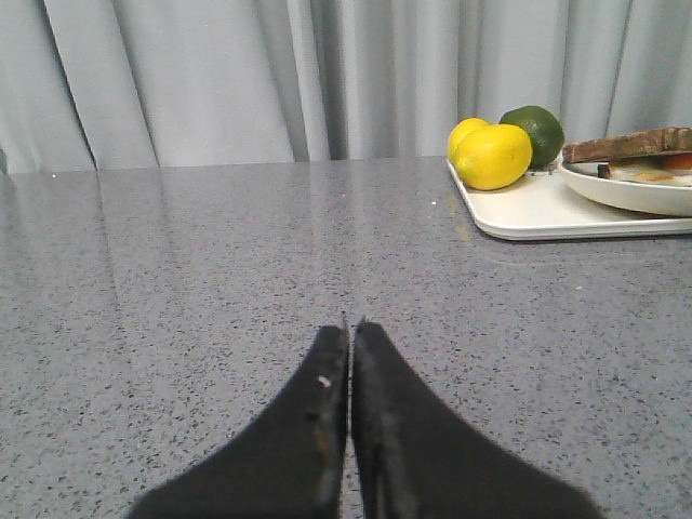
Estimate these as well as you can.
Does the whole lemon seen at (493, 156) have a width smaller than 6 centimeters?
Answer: No
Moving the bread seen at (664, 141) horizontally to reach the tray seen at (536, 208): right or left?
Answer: Left
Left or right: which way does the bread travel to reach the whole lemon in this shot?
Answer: Left
